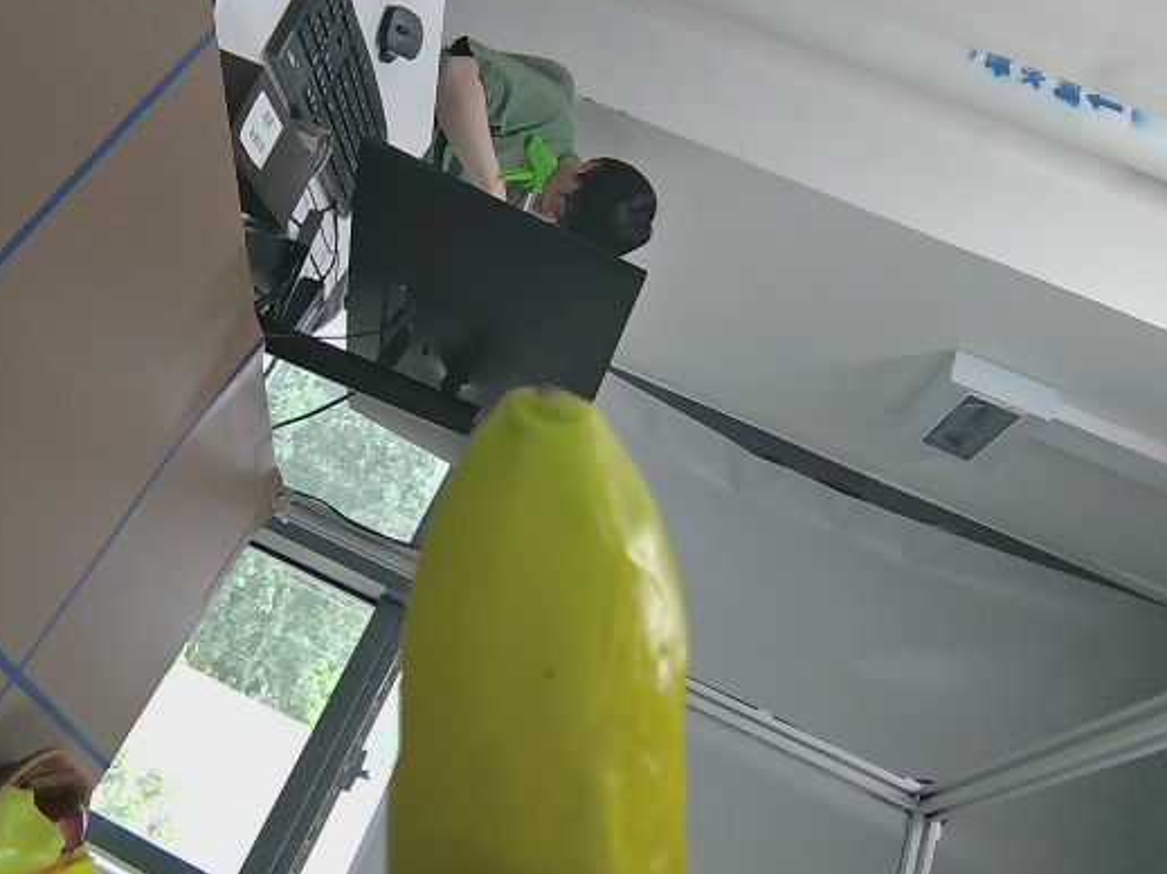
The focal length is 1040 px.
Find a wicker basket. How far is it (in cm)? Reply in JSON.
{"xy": [43, 771], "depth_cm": 98.7}
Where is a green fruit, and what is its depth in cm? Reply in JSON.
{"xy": [538, 783], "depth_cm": 11.6}
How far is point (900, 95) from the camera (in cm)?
235.9
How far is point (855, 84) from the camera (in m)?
2.367
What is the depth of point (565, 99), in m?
2.170
